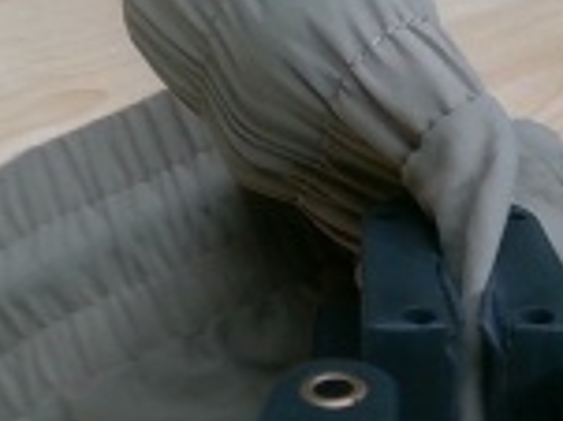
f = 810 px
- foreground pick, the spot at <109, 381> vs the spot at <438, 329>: spot at <438, 329>
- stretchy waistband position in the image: <296, 76>
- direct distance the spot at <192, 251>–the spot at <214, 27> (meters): 0.063
